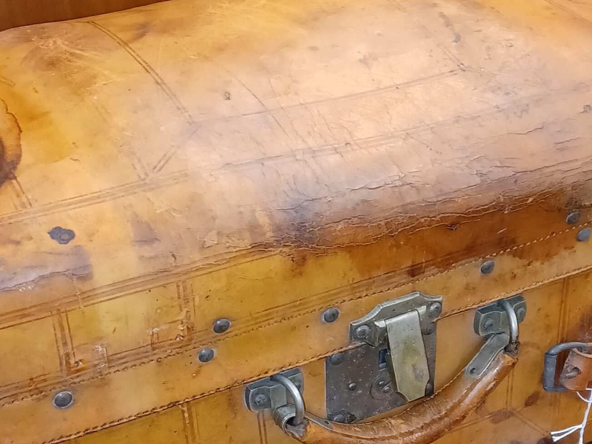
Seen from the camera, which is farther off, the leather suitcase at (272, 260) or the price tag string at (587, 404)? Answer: The price tag string.
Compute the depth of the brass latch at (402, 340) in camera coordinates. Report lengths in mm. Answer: 807 millimetres.
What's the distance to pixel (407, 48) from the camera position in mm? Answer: 852 millimetres.
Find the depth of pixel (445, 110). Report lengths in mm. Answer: 814 millimetres.
